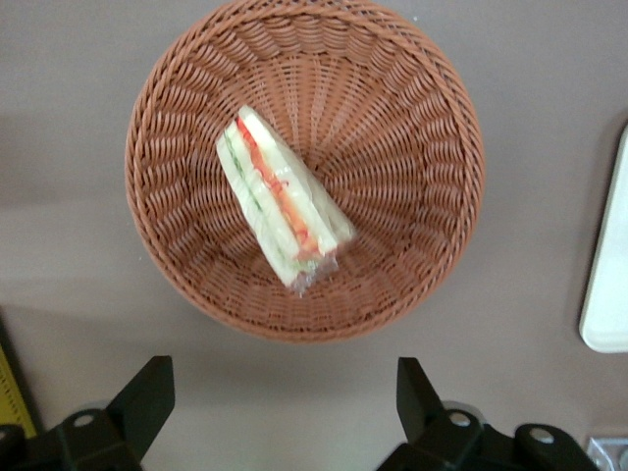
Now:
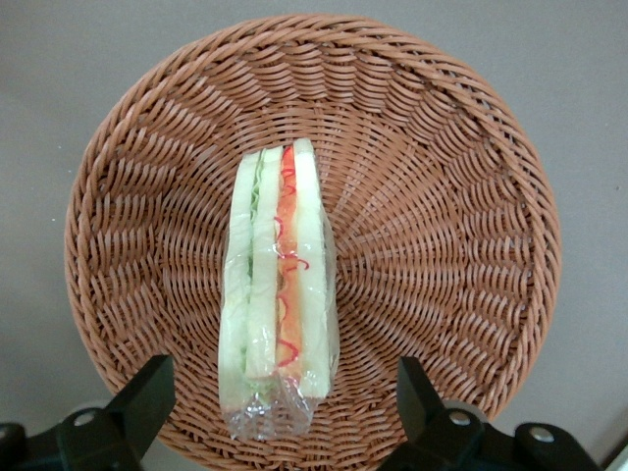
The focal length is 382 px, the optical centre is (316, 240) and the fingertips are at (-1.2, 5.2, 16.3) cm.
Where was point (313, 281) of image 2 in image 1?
[295, 188]
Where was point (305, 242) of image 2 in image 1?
[278, 170]
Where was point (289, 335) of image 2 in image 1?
[298, 226]
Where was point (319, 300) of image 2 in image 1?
[303, 196]
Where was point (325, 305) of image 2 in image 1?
[310, 197]
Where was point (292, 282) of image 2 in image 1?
[283, 197]
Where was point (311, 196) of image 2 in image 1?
[267, 140]
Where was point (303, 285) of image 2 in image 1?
[290, 194]
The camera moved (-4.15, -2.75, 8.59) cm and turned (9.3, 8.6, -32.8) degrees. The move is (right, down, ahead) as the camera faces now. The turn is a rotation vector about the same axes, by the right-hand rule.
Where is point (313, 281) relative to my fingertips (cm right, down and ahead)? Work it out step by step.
Same point in image 1: (295, 188)
Lens distortion: small
Corrected for the turn = (295, 188) rotated by (-9.3, -8.6, 32.8) degrees = (255, 228)
Shift in x = 255 − 313 = -58 px
Pixels from centre = 255 − 316 = -61 px
Depth = (focal length × move right − pixels from centre × move ahead) ÷ shift = (382 × (-4.15) − (-61) × 8.59) ÷ (-58) = (-1585.3 − (-523.99)) ÷ (-58) = -1061.31 ÷ (-58) = 18.3 cm
Right of the camera = (x − centre x) × depth ÷ focal length = (313 − 316) × 18.3 ÷ 382 = -0.1 cm
Down from the camera = (y − centre y) × depth ÷ focal length = (281 − 240) × 18.3 ÷ 382 = 2.0 cm
From the fingertips = (right, down, depth) − fingertips = (-0.1, 2.0, 18.3) − (-1.2, 5.2, 16.3) = (1.1, -3.2, 2.0) cm
Between the fingers? no
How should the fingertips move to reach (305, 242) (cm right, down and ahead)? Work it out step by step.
Same point in image 1: (278, 170)
Lens distortion: small
Corrected for the turn = (278, 170) rotated by (-9.3, -8.6, 32.8) degrees = (250, 204)
Shift in x = 250 − 305 = -55 px
Pixels from centre = 250 − 316 = -66 px
Depth = (focal length × move right − pixels from centre × move ahead) ÷ shift = (382 × (-4.15) − (-66) × 8.59) ÷ (-55) = (-1585.3 − (-566.94)) ÷ (-55) = -1018.36 ÷ (-55) = 18.5 cm
Right of the camera = (x − centre x) × depth ÷ focal length = (305 − 316) × 18.5 ÷ 382 = -0.5 cm
Down from the camera = (y − centre y) × depth ÷ focal length = (242 − 240) × 18.5 ÷ 382 = 0.1 cm
From the fingertips = (right, down, depth) − fingertips = (-0.5, 0.1, 18.5) − (-1.2, 5.2, 16.3) = (0.7, -5.1, 2.2) cm
Between the fingers? no
